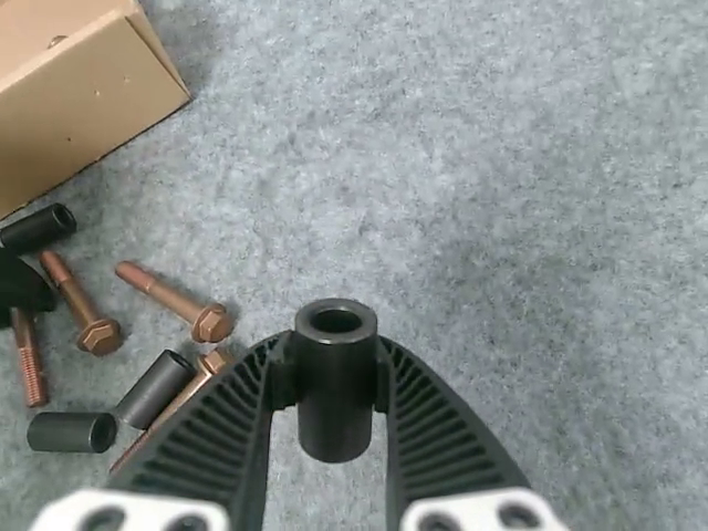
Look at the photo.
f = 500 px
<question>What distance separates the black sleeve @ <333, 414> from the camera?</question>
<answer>0.121 m</answer>
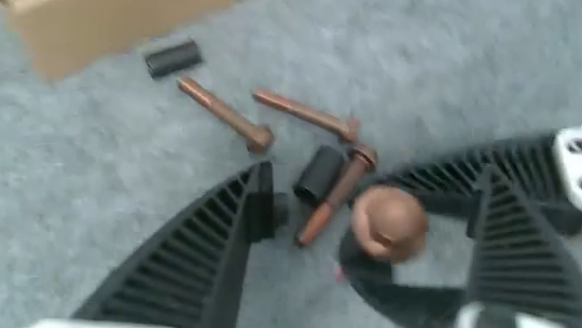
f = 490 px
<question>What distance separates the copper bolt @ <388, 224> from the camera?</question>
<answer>0.125 m</answer>
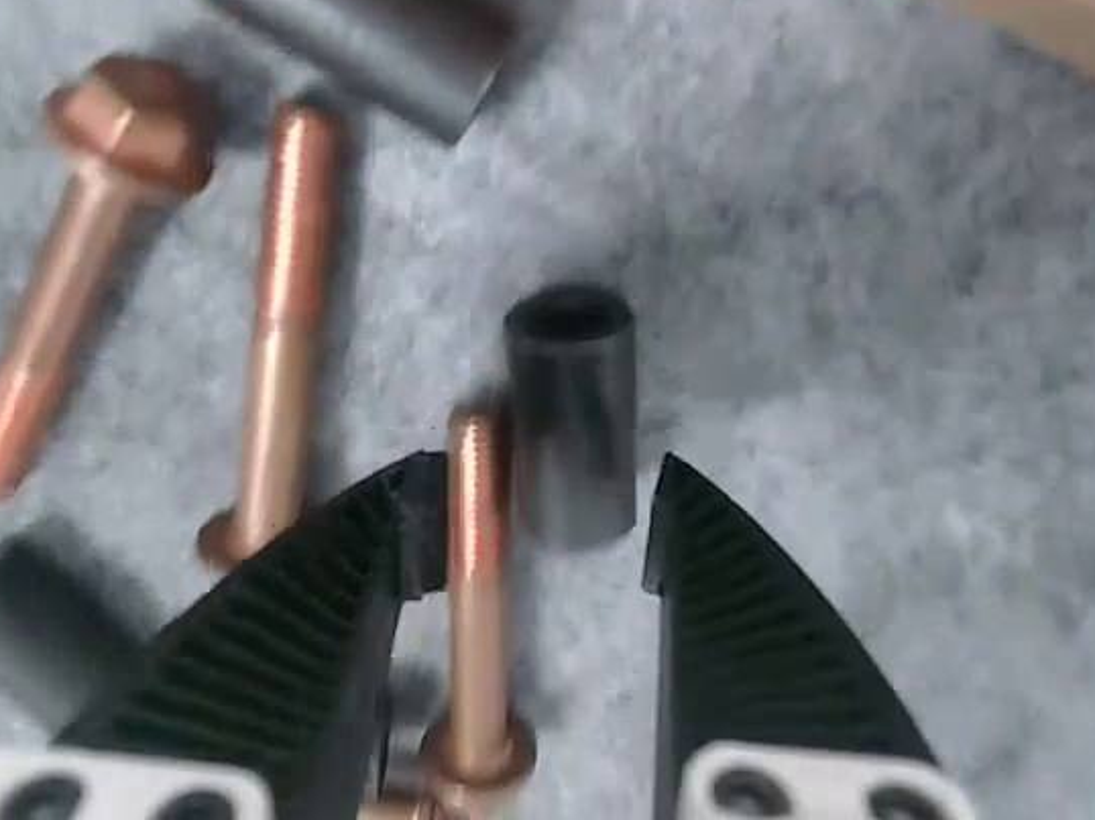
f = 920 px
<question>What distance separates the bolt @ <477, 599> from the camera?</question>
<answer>0.147 m</answer>
